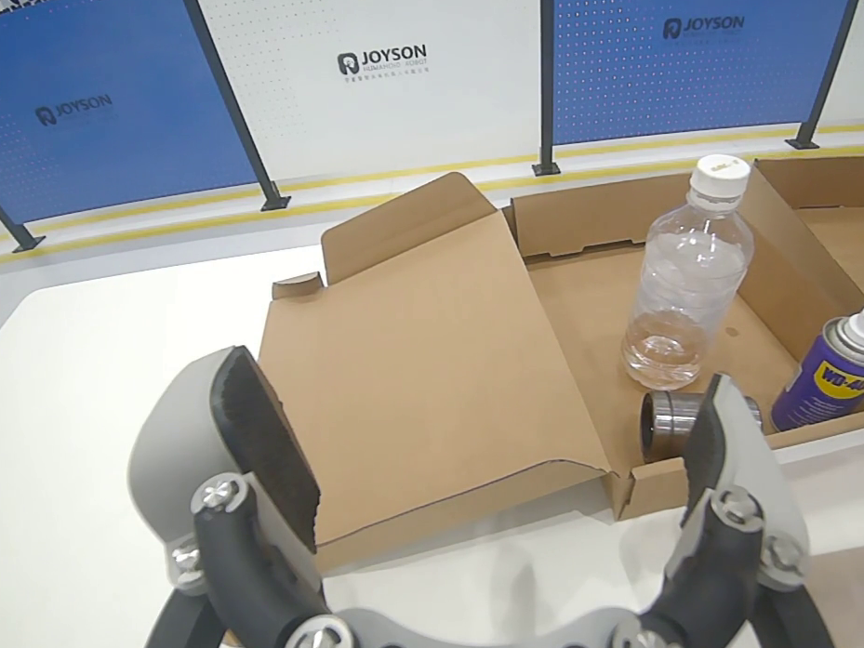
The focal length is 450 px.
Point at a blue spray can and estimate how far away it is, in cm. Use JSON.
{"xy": [853, 349], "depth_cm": 26.4}
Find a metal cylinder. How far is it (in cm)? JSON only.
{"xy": [667, 414], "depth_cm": 29.8}
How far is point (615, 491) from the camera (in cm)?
28.5
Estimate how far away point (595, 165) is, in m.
2.273
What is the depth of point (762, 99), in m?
2.153
